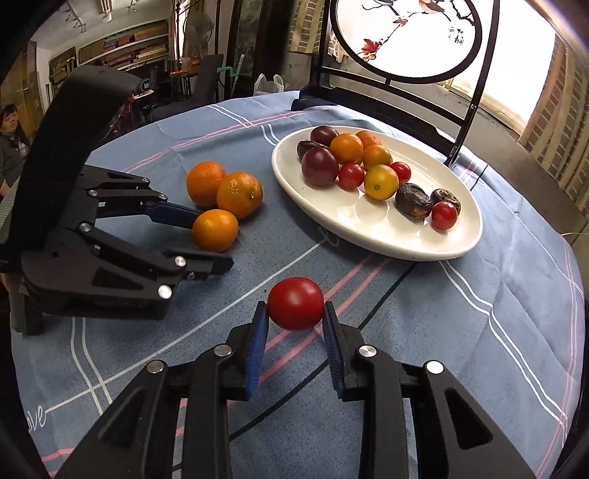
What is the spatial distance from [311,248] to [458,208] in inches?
7.14

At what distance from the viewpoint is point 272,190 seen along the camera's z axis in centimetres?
23.4

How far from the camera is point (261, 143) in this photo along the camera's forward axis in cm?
30.2

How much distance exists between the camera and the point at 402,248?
0.148 m

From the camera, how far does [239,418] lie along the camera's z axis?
0.341 ft

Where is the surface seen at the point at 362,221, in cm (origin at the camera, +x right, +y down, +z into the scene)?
(6.3, -2.8, 20.8)

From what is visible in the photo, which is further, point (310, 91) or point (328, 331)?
point (310, 91)

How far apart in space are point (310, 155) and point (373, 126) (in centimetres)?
27.5

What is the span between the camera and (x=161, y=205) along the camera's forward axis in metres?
0.149

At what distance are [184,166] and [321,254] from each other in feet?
0.679

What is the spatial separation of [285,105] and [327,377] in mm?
521

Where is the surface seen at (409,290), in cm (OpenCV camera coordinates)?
(9.2, 3.2, 16.7)

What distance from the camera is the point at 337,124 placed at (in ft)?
1.210

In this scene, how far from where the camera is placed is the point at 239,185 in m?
0.183

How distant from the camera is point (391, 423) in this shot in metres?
0.041

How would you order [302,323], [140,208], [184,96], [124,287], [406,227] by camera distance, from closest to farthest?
[124,287] → [302,323] → [140,208] → [406,227] → [184,96]

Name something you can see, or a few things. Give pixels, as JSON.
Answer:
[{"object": "round screen", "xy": [409, 33]}, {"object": "window", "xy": [515, 55]}]

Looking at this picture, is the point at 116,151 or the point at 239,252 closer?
the point at 239,252
